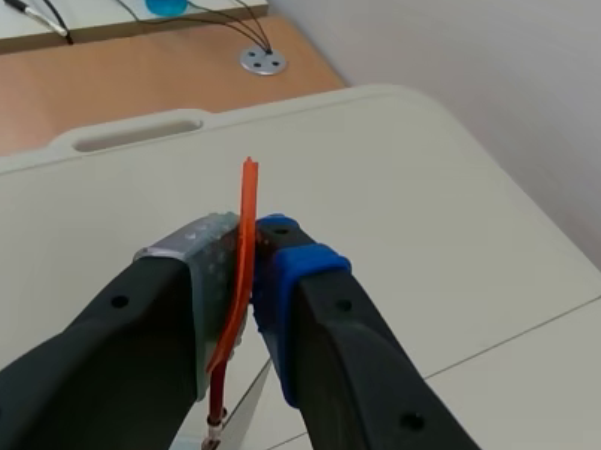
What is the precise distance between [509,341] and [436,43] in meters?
0.458

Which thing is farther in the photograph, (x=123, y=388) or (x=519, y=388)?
(x=519, y=388)

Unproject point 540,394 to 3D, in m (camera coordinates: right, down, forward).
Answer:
(0.148, 0.104, 0.356)

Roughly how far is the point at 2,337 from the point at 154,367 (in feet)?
0.954

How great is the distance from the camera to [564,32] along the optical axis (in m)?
0.564

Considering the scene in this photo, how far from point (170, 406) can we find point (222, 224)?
3.9 cm

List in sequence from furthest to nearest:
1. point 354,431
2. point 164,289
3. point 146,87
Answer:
1. point 146,87
2. point 164,289
3. point 354,431

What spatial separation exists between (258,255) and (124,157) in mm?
343

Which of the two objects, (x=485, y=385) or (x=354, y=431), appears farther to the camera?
(x=485, y=385)

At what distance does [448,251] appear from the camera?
1.383ft

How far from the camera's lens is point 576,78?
0.567 metres

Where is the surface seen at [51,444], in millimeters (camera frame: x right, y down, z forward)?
(-28, 25, 66)

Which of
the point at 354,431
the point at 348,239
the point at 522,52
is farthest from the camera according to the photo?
the point at 522,52

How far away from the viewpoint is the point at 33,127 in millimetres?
747

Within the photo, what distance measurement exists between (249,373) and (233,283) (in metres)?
0.231

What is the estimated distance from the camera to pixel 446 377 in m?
0.354

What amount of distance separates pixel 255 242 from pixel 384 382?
0.180ft

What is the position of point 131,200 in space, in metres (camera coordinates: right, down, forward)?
(-0.118, -0.017, 0.411)

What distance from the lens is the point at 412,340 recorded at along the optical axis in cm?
36.9

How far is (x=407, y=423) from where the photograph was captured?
0.223ft

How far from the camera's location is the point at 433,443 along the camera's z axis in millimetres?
63

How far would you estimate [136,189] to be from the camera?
16.42 inches
